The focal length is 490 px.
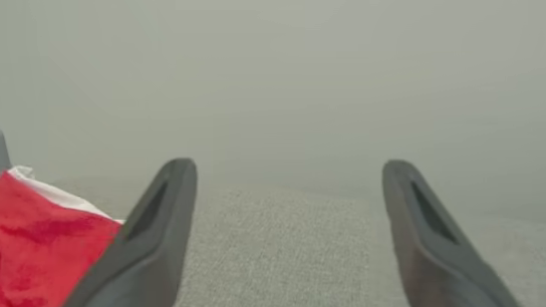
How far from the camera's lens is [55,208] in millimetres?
288

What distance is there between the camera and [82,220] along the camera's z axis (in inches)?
11.37

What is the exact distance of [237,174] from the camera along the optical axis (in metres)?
0.79

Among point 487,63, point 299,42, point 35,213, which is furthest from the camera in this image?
point 299,42

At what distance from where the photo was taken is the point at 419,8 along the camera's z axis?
60.8cm

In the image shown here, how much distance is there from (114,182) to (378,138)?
37.2cm

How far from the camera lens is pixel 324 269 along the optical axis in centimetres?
33.3

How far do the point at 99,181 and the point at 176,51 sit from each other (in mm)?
291

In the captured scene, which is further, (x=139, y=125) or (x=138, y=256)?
(x=139, y=125)

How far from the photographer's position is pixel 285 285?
0.32m

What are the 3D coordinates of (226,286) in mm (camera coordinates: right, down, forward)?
(-29, 85, 319)

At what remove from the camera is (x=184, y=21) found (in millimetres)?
708

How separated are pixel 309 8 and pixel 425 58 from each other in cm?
16.7

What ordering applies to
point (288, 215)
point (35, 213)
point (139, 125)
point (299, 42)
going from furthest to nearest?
point (139, 125), point (299, 42), point (288, 215), point (35, 213)

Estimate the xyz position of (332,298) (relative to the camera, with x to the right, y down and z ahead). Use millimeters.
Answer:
(38, 90, 305)

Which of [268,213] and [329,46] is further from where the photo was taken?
[329,46]

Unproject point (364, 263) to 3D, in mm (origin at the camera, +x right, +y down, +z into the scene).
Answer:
(65, 76, 340)

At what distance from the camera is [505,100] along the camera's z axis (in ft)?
2.04

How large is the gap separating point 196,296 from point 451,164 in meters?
0.48

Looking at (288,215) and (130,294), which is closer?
(130,294)

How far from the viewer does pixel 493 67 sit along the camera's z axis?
610mm

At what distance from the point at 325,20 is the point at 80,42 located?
15.25 inches

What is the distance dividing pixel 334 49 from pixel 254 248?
0.38 metres
